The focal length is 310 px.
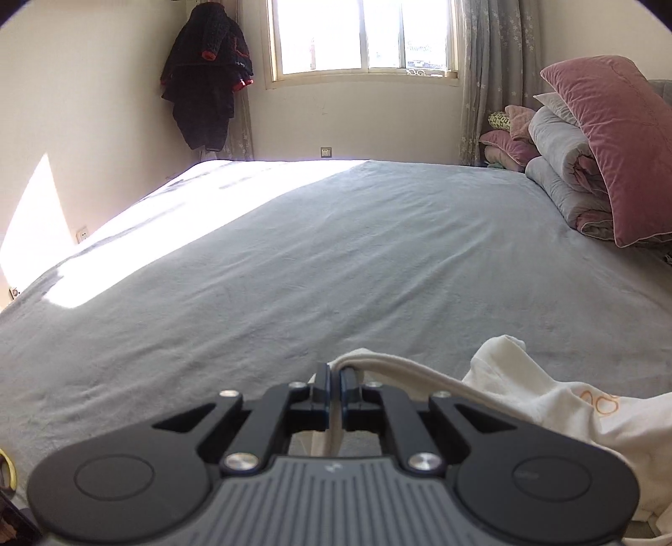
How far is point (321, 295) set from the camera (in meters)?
0.481

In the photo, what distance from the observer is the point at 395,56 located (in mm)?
1820

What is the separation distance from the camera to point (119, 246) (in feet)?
2.304

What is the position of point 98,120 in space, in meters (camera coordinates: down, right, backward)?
(-0.975, -1.307, -1.161)

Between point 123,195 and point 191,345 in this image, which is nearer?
point 191,345

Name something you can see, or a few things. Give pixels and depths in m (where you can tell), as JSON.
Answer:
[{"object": "cream garment", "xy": [545, 403]}, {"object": "grey bed", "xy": [294, 252], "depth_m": 0.596}]

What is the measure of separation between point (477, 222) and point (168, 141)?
2059 mm

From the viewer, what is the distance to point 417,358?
36.8 cm

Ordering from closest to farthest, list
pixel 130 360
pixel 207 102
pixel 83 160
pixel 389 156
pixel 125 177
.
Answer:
pixel 130 360 < pixel 83 160 < pixel 125 177 < pixel 207 102 < pixel 389 156

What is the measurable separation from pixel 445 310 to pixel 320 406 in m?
0.375

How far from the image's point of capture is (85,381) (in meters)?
0.335

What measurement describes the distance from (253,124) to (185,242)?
1.921 m

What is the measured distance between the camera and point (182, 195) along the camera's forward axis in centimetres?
99.9

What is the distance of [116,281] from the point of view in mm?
555

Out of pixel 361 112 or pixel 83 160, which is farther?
pixel 361 112

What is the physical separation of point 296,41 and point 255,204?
193.9cm

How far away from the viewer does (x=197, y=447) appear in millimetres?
60

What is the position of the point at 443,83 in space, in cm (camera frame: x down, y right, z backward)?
(-151.1, 77.9, -175.7)
